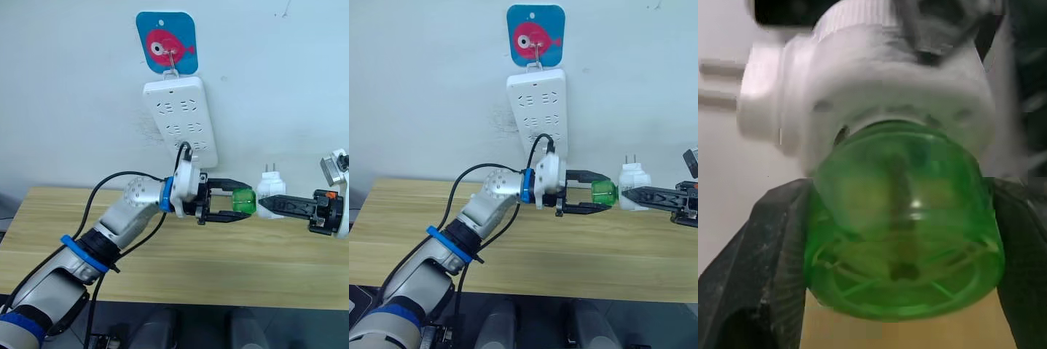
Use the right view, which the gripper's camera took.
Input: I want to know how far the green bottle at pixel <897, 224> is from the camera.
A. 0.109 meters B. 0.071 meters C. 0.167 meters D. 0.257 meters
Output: B
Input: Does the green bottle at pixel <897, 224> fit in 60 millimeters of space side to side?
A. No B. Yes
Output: B
